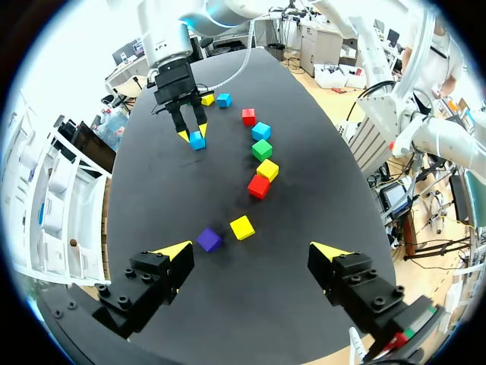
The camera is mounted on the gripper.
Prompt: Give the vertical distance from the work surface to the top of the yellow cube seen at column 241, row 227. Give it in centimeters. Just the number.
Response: 2.9

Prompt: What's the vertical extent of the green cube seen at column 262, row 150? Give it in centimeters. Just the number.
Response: 2.9

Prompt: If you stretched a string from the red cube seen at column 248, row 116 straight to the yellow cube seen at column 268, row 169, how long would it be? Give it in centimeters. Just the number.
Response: 15.2

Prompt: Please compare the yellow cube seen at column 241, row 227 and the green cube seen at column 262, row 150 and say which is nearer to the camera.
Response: yellow cube

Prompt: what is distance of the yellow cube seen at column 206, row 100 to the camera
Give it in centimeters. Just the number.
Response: 41.5

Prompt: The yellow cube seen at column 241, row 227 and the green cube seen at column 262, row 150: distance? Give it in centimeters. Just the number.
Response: 15.5

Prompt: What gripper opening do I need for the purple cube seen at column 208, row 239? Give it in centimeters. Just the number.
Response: 3.5

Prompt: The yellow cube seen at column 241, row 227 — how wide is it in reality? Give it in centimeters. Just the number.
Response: 3.3

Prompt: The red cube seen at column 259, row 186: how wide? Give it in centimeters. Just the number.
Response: 3.3

